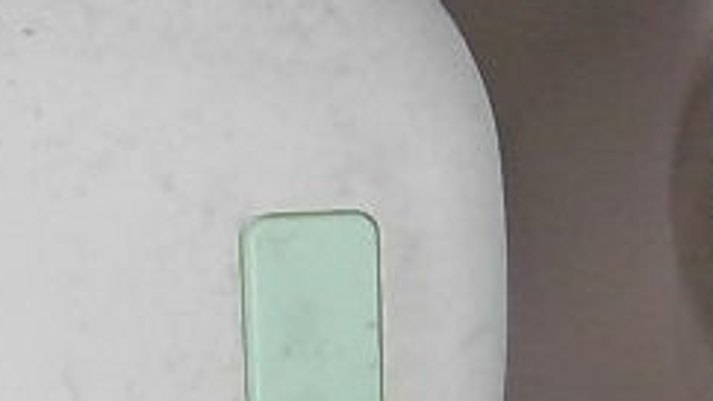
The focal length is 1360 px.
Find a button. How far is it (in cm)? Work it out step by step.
Location: (313, 263)
Opposite edges: (246, 329), (378, 326)
Size in the image = sqrt((378 - 246)^2 + (329 - 326)^2) = 132 px
Actual size: about 2.5 cm
Depth = focal length * actual size / size in the image = 1360 * 2.5 / 132 = 25.8 cm
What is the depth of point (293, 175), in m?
0.25
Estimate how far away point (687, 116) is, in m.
0.43
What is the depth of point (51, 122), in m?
0.25
